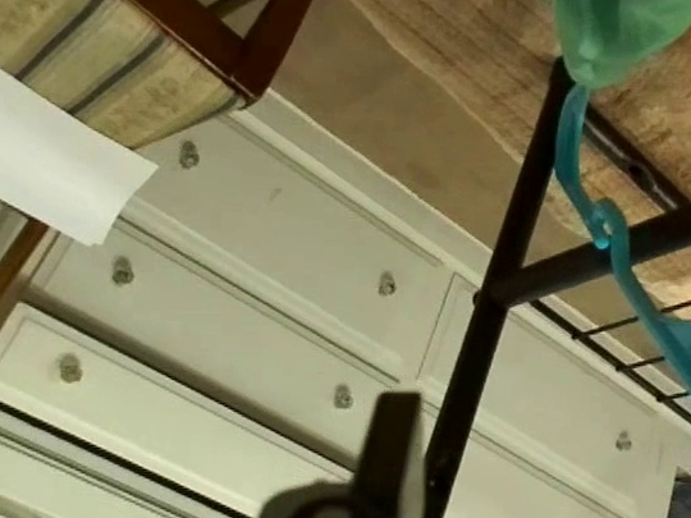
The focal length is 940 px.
What's the z-distance of the spot at pixel (412, 260) from the camera?
Answer:
Measured from the camera, the spot at pixel (412, 260) is 194 centimetres away.
closer one? the spot at pixel (323, 423) / the spot at pixel (60, 508)
Answer:
Comparing the spot at pixel (323, 423) and the spot at pixel (60, 508), the smaller distance from the camera belongs to the spot at pixel (60, 508).
Quick one: depth of the spot at pixel (564, 345)?
Answer:
The spot at pixel (564, 345) lies at roughly 206 centimetres from the camera.
What's the distance to the spot at pixel (122, 110) from the camera position?
Answer:
The camera sees the spot at pixel (122, 110) at a depth of 128 centimetres.
Assess if the spot at pixel (64, 225) is at a larger distance from the camera than the spot at pixel (389, 407). (yes/no)
Answer:
Yes.
